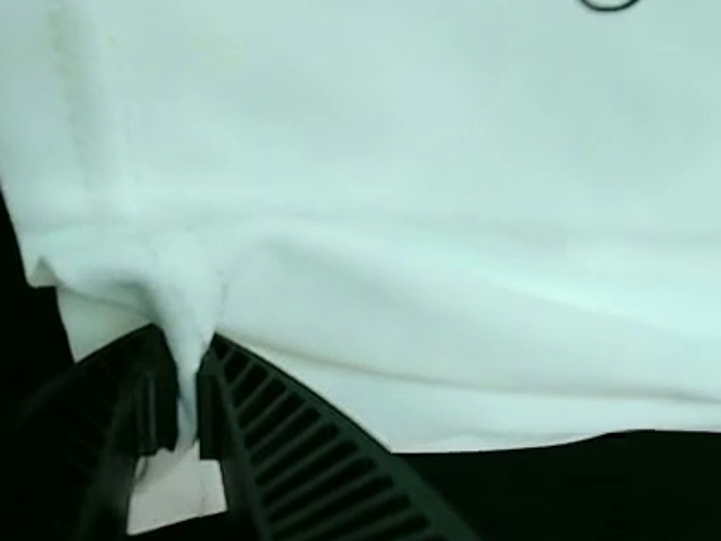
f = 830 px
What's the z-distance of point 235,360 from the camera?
6.0 inches
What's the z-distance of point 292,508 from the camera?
4.7 inches
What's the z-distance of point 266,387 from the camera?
5.6 inches
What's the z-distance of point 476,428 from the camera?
7.7 inches
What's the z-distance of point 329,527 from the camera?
4.5 inches
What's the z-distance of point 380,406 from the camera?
7.5 inches
